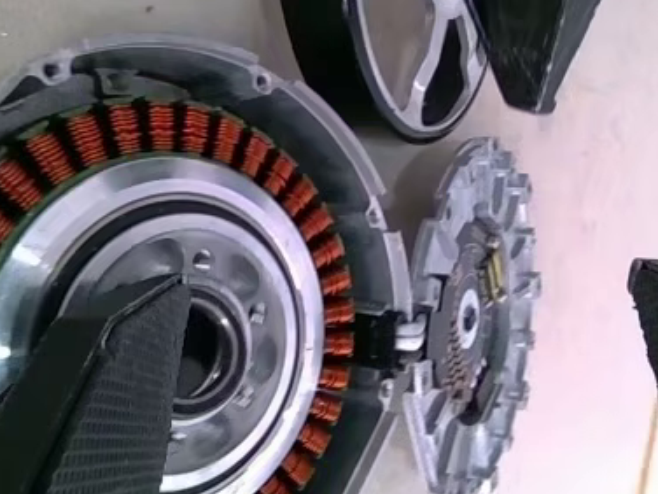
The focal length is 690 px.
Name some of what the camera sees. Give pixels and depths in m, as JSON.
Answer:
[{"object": "motor housing", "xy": [244, 428], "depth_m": 0.125}]

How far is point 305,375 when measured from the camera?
13.6 centimetres

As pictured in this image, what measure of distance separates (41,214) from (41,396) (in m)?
0.041

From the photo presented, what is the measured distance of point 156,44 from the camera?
0.107 m

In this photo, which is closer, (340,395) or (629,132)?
(340,395)

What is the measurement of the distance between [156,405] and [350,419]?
7.5 centimetres

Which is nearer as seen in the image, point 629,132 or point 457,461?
point 457,461

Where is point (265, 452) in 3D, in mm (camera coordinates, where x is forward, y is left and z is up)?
(129, 12, -38)

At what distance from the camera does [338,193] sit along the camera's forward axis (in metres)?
0.146

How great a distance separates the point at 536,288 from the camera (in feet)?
0.740

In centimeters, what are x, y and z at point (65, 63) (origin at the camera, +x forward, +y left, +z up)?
(9.8, 3.7, 2.6)

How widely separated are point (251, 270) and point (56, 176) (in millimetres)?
39

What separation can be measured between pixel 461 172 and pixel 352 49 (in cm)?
5.2

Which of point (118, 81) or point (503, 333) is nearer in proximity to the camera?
point (118, 81)

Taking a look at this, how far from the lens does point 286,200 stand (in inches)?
5.16

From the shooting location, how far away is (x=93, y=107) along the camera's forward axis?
10.4 centimetres

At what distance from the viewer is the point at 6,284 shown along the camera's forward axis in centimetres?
9.6

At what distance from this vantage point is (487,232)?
198 millimetres
